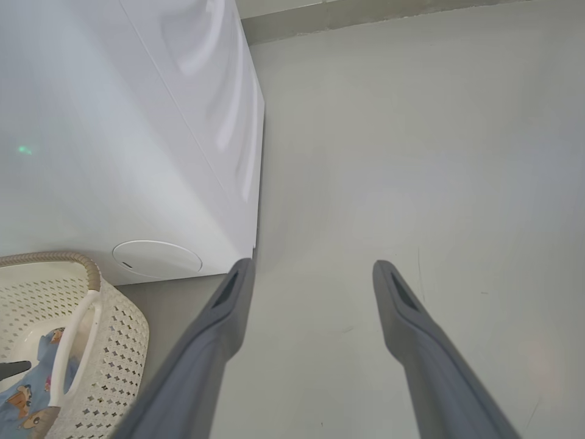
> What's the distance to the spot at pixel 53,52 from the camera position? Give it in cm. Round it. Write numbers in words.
Eighteen centimetres
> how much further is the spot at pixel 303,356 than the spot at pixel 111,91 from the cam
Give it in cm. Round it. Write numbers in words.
Sixteen centimetres
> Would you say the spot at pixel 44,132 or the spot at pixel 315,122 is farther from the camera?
The spot at pixel 315,122
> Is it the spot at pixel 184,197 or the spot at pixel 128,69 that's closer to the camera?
The spot at pixel 128,69
